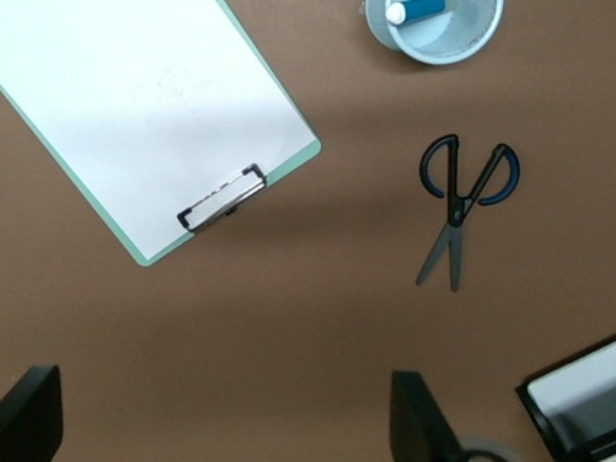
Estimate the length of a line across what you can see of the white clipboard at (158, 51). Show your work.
Actual size ≈ 22.0 cm
Edge pixels: (37, 135), (226, 5)
Apparent size = √((226 − 37)² + (135 − 5)²) = 229 px
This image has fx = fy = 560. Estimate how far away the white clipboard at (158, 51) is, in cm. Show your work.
Distance = focal length × actual size / apparent size = 560 × 22.0 / 229 = 53.8 cm
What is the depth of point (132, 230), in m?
0.564
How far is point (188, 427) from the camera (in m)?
0.623
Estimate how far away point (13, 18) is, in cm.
51.5
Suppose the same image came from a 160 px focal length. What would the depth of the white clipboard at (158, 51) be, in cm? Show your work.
Distance = focal length × actual size / apparent size = 160 × 22.0 / 229 = 15.4 cm
